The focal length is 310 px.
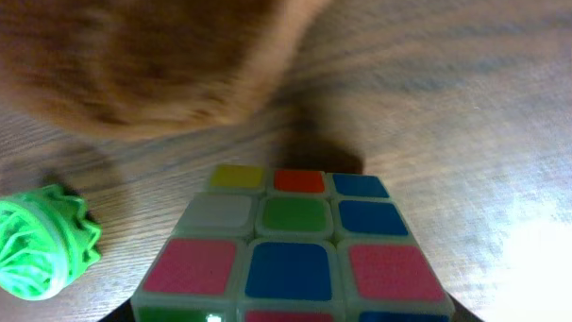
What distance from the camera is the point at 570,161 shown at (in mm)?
98

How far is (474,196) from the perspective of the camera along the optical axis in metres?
0.108

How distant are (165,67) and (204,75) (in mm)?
17

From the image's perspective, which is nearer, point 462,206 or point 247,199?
point 247,199

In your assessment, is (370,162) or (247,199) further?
(370,162)

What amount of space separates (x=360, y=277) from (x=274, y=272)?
1.8cm

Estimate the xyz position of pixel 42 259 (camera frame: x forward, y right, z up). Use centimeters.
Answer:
(13.7, -11.1, -4.5)

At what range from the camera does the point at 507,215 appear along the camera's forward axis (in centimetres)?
10.6

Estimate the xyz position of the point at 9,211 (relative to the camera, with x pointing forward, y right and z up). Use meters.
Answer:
(0.135, -0.124, -0.023)

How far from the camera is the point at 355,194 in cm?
9.1

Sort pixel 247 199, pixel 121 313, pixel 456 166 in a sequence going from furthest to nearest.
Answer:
pixel 456 166 → pixel 247 199 → pixel 121 313

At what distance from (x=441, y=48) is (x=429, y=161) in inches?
1.50

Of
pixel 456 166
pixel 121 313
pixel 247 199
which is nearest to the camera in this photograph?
pixel 121 313

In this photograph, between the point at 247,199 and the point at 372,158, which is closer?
the point at 247,199

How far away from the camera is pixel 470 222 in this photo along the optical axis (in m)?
0.110

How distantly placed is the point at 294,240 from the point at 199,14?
0.093 m

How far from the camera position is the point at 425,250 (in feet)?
0.381

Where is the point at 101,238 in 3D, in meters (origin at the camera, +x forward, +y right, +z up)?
(0.158, -0.096, -0.040)

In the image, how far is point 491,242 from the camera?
10.9cm

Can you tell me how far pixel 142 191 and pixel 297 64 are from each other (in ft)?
0.307

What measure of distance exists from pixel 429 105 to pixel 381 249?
59mm

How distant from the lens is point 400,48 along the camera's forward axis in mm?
104

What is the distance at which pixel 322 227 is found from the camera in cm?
7.7
